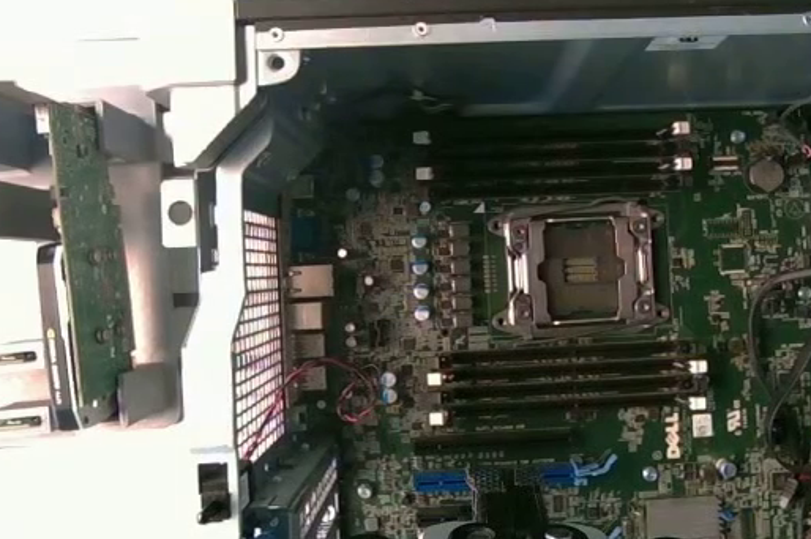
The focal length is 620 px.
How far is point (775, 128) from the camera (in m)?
0.372
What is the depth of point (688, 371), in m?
0.351
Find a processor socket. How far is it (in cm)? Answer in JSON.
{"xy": [581, 270], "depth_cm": 36.2}
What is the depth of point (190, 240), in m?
0.225
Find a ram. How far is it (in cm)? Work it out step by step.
Position in the image: (87, 259)
Endpoints: (77, 106), (110, 419)
Span in pixels = √((110 − 77)² + (419 − 106)²) = 315 px
True span ≈ 16.3 cm
Depth = focal length × true span ÷ span in pixels = 620 × 16.3 ÷ 315 = 32.1 cm
